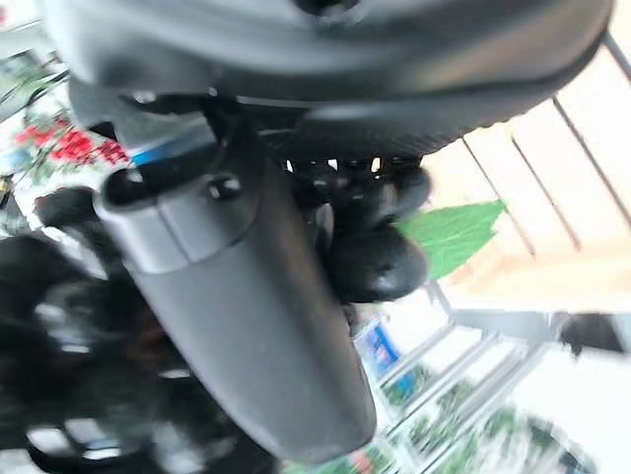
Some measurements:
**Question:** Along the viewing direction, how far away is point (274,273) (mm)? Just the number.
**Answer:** 61

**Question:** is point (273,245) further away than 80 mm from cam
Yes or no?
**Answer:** No

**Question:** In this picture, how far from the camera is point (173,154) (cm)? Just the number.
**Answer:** 5.3

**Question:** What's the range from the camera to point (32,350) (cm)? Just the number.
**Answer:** 8.5

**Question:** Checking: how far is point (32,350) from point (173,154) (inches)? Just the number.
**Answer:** 3.1

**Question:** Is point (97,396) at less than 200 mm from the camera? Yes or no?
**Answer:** Yes

